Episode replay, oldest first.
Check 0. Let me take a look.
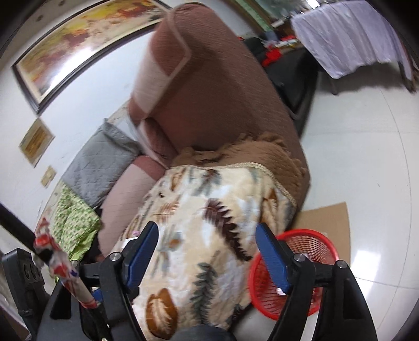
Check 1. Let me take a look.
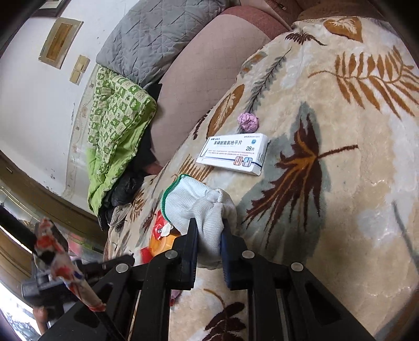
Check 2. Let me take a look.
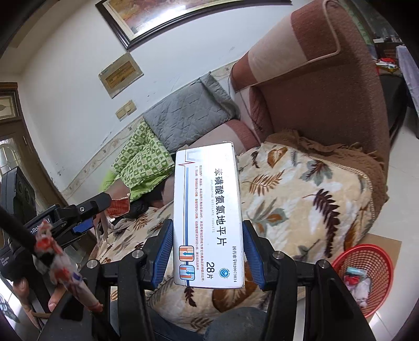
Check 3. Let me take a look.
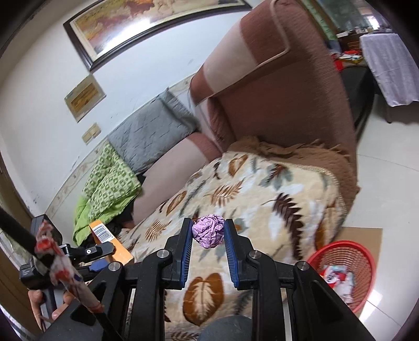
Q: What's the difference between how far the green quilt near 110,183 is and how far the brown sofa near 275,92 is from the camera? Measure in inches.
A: 15.8 in
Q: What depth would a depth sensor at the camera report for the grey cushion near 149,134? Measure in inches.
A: 37.8 in
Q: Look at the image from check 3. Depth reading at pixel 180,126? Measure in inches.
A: 40.1 in
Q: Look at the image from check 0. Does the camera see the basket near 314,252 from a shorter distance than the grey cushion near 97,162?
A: Yes
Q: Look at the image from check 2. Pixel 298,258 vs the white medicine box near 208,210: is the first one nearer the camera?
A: No
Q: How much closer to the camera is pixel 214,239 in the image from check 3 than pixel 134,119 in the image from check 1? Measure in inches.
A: 13.9 in
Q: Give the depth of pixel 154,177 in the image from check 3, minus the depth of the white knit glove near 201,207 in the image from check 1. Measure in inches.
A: 32.1 in
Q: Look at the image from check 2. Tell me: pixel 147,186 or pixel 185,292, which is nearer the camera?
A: Pixel 185,292
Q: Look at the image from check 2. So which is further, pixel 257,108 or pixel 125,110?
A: Pixel 125,110
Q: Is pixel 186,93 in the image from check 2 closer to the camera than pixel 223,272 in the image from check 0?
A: No
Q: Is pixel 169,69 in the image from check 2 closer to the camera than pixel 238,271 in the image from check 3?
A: No
